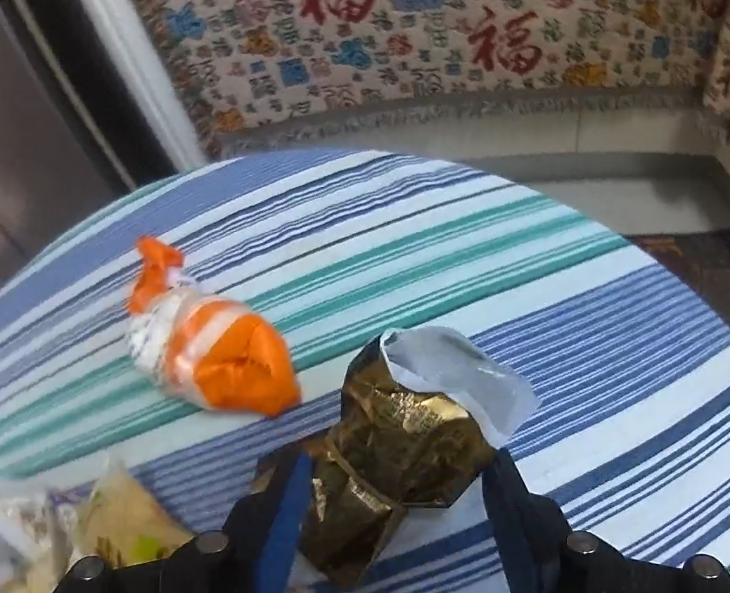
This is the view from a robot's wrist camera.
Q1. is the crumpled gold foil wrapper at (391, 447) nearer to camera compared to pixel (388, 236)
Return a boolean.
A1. true

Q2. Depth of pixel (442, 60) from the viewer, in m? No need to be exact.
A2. approx. 0.61m

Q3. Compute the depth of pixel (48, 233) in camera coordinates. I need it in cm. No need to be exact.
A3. approx. 85cm

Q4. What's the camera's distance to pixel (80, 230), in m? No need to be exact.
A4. approx. 0.30m

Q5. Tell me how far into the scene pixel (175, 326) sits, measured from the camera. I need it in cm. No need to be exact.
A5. approx. 16cm

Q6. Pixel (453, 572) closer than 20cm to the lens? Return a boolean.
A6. true

